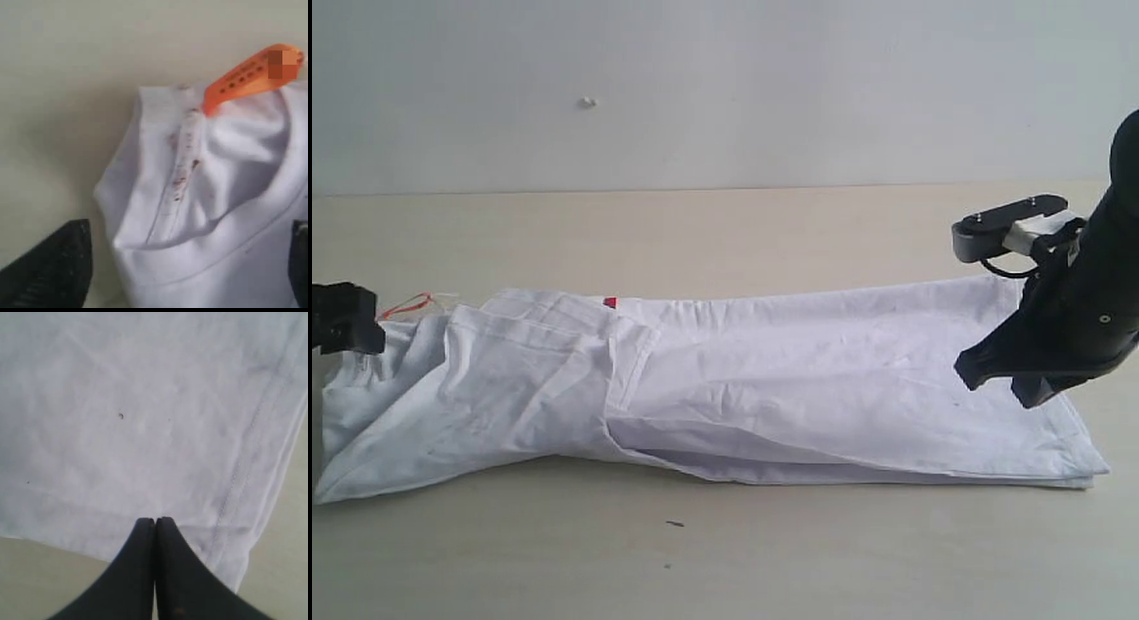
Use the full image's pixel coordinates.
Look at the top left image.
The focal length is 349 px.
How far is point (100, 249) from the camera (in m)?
0.173
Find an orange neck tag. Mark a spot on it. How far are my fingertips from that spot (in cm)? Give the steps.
Where the fingertips would meet: at (194, 245), depth ≈ 12.0 cm
Orange neck tag: at (255, 76), depth ≈ 15.1 cm
Ahead = object depth − fingertip depth = 15.1 − 12.0 = 3.1 cm
Right of the fingertips ≈ 2.7 cm
Down from the fingertips ≈ -6.4 cm
Distance = √(ahead² + right² + down²) = √(3.1² + 2.7² + (-6.4)²) = 7.6 cm
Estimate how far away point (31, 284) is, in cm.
7.8
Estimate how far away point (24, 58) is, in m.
0.182
